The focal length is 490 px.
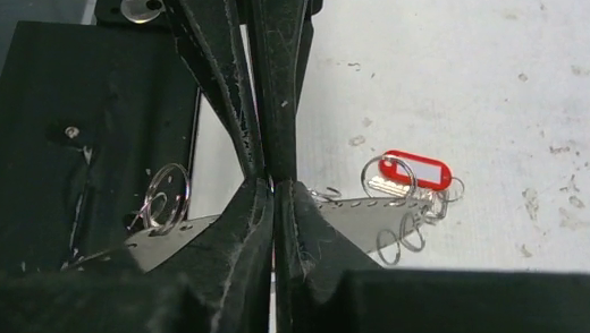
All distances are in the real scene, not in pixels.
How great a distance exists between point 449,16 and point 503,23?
0.04 m

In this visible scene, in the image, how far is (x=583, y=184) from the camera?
0.34 metres

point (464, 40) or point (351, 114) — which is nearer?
point (351, 114)

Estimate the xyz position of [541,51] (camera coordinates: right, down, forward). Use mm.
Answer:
(195, -91, 386)

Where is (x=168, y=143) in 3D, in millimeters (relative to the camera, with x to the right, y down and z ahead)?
(-84, -16, 324)

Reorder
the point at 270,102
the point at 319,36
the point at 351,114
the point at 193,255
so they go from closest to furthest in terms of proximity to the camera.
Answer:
the point at 193,255, the point at 270,102, the point at 351,114, the point at 319,36

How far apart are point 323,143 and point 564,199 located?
0.17 m

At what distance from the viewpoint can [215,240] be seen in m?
0.10

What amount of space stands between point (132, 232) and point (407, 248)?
0.17 m

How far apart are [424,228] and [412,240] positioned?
0.040 feet

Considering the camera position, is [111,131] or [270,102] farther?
[111,131]

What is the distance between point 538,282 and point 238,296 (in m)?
0.04

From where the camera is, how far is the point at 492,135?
352 mm

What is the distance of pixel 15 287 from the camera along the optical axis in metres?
0.03

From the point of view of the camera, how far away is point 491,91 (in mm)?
367

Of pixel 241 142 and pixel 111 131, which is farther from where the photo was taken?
pixel 111 131

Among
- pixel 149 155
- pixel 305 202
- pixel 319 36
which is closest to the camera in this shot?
pixel 305 202

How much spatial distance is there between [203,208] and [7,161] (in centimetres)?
12.8

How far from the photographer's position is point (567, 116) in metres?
0.36

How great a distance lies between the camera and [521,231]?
1.072 feet

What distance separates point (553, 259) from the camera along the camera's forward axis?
322mm

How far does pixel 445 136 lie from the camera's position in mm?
348

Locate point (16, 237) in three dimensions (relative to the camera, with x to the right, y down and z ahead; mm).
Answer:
(-166, 42, 291)
